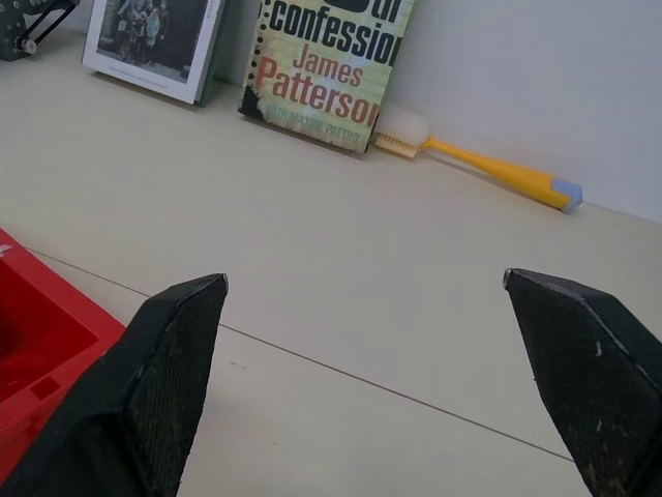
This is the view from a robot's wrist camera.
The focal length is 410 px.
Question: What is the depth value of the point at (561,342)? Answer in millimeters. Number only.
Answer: 78

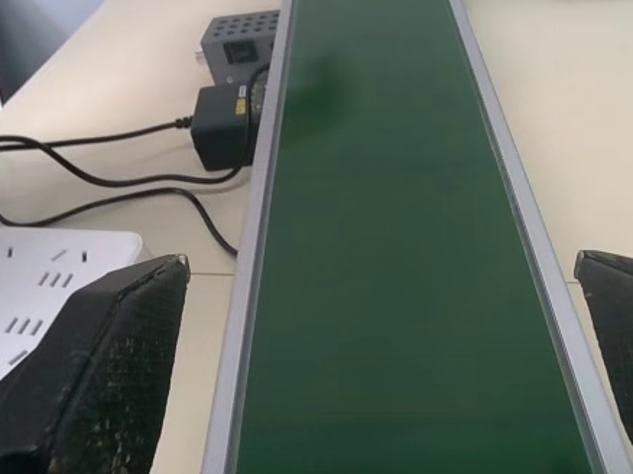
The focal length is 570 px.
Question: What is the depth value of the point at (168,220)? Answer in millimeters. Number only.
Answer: 330

